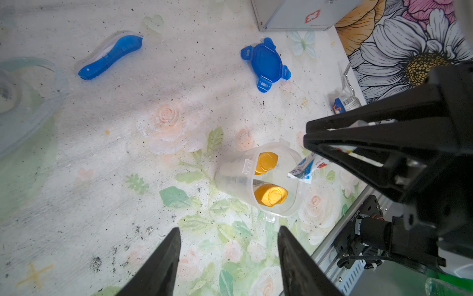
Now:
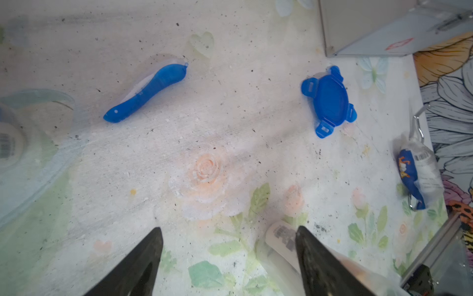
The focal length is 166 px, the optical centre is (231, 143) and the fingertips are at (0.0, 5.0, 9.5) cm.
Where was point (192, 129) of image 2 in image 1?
[152, 86]
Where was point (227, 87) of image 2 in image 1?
[177, 54]
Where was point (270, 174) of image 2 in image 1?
[222, 119]
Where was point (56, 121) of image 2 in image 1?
[41, 80]
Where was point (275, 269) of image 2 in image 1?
[236, 193]
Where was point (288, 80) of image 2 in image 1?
[229, 48]
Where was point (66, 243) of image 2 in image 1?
[56, 169]
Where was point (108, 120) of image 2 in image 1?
[82, 77]
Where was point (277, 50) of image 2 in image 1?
[216, 27]
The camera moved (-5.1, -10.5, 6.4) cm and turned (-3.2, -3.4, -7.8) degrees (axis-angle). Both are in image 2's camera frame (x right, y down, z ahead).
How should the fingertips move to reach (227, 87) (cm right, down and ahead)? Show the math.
Match in image 1: (177, 54)
Lens distortion: small, but non-square pixels can throw off triangulation
Depth by eye: about 23.4 cm
Right of the camera: about -0.6 cm
Down from the camera: about -7.4 cm
Offset = (right, down, depth) - fingertips = (-0.6, -7.4, 23.4) - (0.0, 5.0, 9.5) = (-0.6, -12.4, 13.9) cm
Would closing now pinch that exact spot? no
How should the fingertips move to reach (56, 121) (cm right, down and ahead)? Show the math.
Match in image 1: (41, 80)
Lens distortion: small
Without the rotation = (41, 80) rotated by (3.2, 3.4, 7.8) degrees = (68, 50)
Disparity in y = 50 - 121 = -71 px
Pixels from centre = 50 - 143 = -93 px
Depth = (focal length * move down - pixels from centre * move ahead) / disparity = (166 * (-10.5) - (-93) * 6.4) / (-71) = (-1743 - (-595.2)) / (-71) = -1147.8 / (-71) = 16.2 cm
Right of the camera: about -17.2 cm
Down from the camera: about -2.0 cm
Offset = (right, down, depth) - fingertips = (-17.2, -2.0, 16.2) - (0.0, 5.0, 9.5) = (-17.2, -7.0, 6.7) cm
Would closing now pinch that exact spot? no
